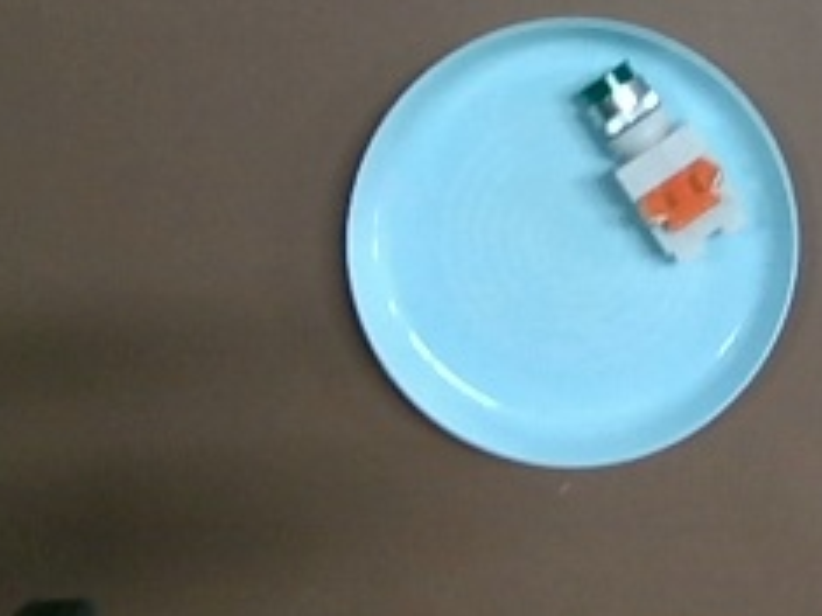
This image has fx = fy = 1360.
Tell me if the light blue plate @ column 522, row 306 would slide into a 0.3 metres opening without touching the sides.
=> yes
